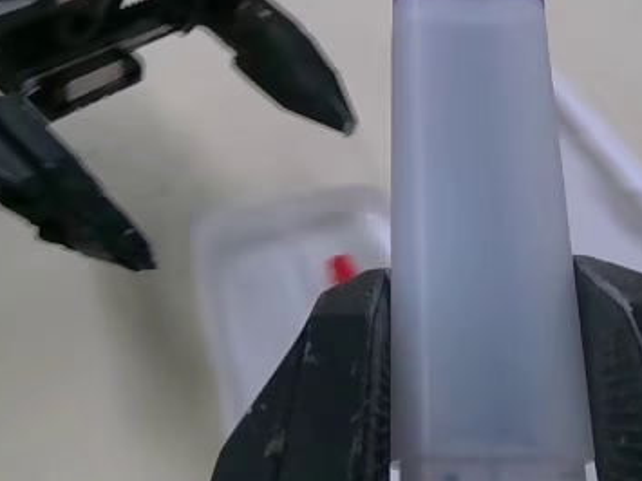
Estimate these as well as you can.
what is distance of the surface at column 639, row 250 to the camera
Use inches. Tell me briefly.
It's about 11.6 in away.
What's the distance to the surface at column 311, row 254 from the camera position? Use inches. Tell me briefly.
Roughly 12.0 in from the viewpoint.
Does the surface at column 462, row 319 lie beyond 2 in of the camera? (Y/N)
Y
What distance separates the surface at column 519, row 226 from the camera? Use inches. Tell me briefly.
Around 3.7 in.
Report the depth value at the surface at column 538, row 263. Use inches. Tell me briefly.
Somewhere near 3.6 in.
